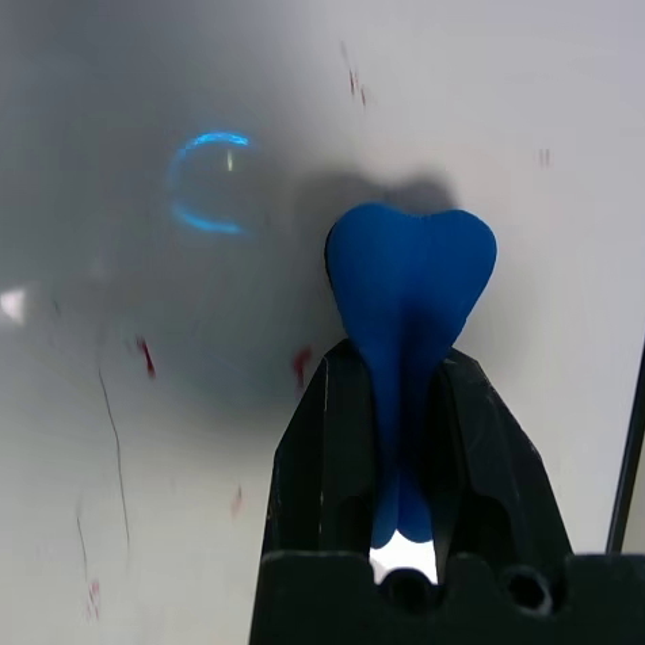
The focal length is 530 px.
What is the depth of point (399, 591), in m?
0.066
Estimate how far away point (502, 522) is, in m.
0.076
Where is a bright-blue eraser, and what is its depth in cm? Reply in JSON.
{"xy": [407, 289], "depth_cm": 10.9}
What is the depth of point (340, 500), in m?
0.076
